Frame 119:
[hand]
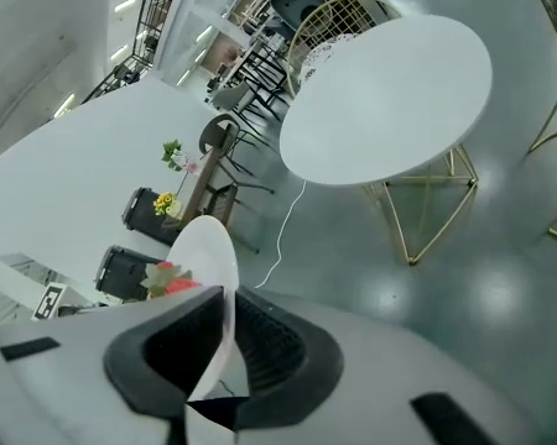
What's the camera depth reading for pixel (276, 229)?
1.404 m

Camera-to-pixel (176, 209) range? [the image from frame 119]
1.167 m

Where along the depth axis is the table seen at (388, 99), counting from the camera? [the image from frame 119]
0.269 m

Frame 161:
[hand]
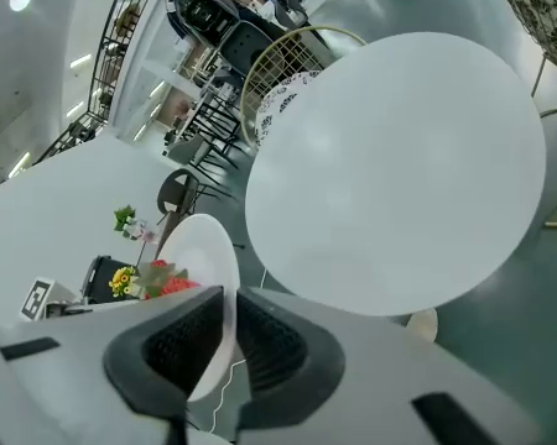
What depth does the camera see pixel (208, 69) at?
3.441 m

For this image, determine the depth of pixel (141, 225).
0.966 m

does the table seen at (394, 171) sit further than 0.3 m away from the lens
No

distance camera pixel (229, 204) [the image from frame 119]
1.410 m

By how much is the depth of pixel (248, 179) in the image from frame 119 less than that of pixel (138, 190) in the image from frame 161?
0.458 m

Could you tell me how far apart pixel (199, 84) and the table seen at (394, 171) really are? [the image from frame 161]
5.289 m

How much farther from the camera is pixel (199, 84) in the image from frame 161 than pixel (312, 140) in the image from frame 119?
3.306 m

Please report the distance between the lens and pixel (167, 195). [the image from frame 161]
1.842 m

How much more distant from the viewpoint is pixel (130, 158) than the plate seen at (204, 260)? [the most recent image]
2.458 m

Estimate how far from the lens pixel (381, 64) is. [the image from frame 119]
0.302 m

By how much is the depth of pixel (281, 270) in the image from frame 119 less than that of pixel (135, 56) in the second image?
1.262 m

